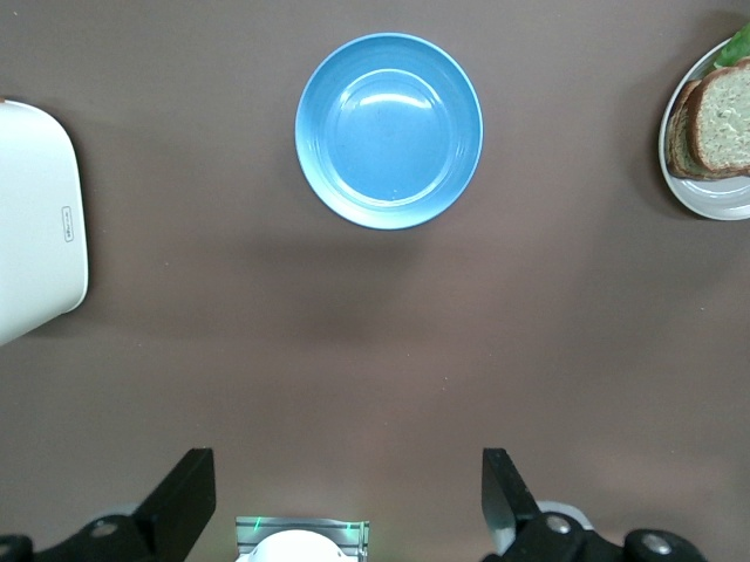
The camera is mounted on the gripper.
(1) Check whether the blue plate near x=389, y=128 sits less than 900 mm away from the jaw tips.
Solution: yep
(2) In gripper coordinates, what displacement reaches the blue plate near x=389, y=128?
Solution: right by 21 mm, up by 206 mm, forward by 352 mm
